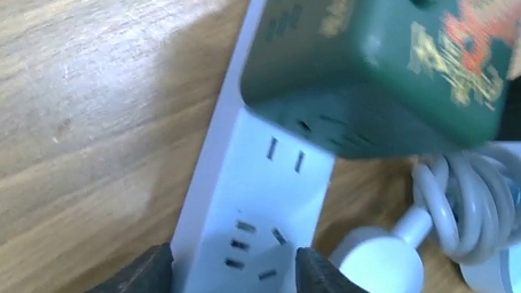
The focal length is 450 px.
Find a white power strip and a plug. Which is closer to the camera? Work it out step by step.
White power strip: at (254, 199), depth ≈ 15.1 cm
Plug: at (387, 36), depth ≈ 10.1 cm
Comparison: 10.1 < 15.1
Closer: plug
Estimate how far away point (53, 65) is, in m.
0.14
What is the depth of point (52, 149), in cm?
14.2
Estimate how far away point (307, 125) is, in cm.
14.0
